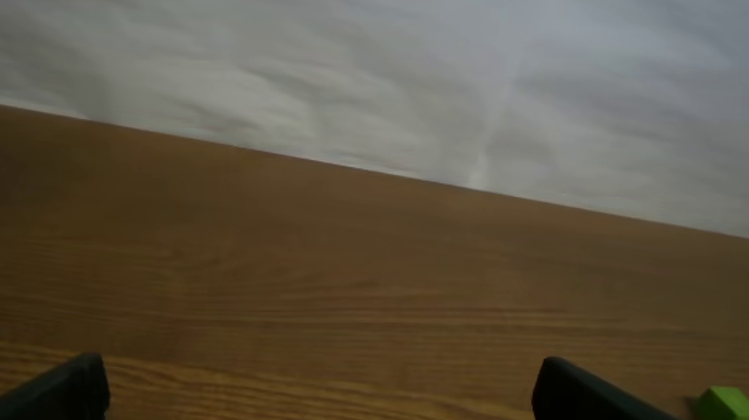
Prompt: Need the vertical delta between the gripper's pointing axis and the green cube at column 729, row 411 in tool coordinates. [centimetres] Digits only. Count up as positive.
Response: -20.0

